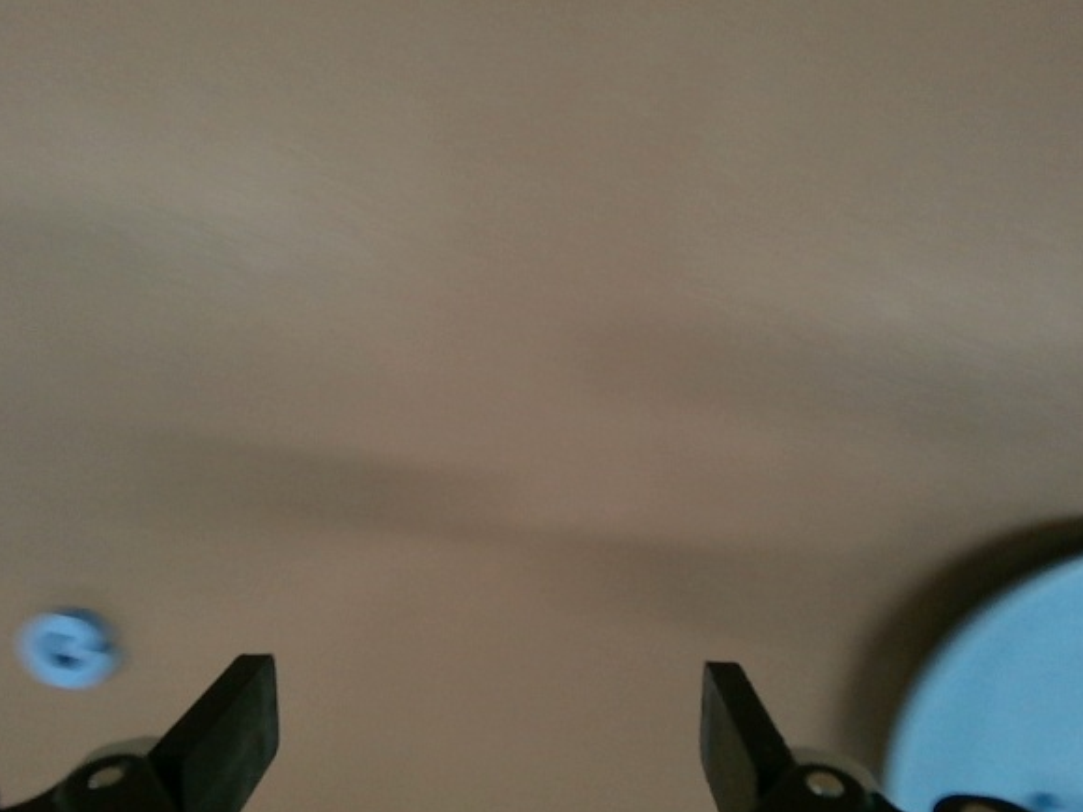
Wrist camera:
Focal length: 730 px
The blue plate at (1037,686) never gets reached by a sideways scan starting at the image centre if the scan goes which way, left or right?
A: left
B: right
A
If I flick the blue plate at (1037,686) sideways toward whichever left-or-right border of the image is farthest, does it go right or left?
A: right
B: left
B
